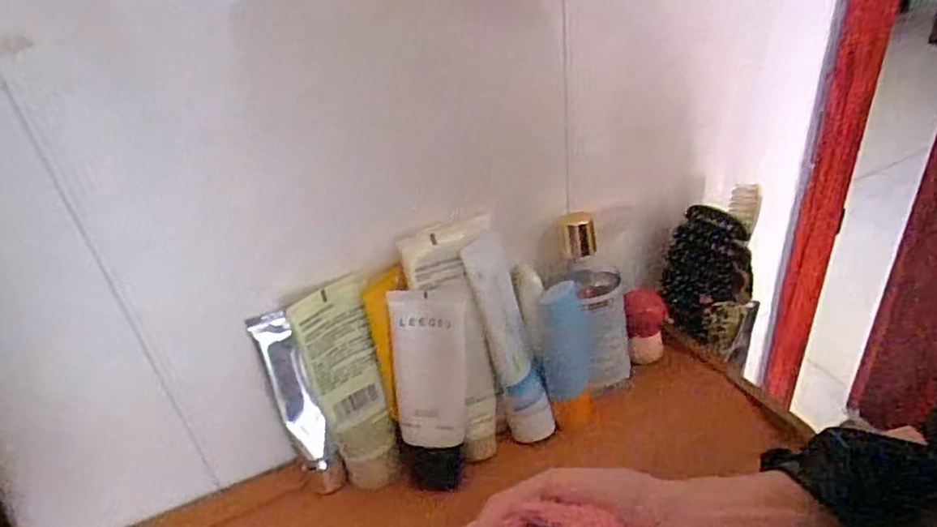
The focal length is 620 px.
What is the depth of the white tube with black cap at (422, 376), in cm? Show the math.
Edges: (427, 290), (426, 489)
Actual size: about 13.5 cm
Apparent size = sqrt((427 - 426)^2 + (489 - 290)^2) = 199 px
Depth = focal length * actual size / apparent size = 620 * 13.5 / 199 = 42.1 cm
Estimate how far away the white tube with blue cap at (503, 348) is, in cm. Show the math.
Edges: (477, 237), (536, 442)
Actual size: about 15.0 cm
Apparent size = sqrt((536 - 477)^2 + (442 - 237)^2) = 213 px
Depth = focal length * actual size / apparent size = 620 * 15.0 / 213 = 43.7 cm
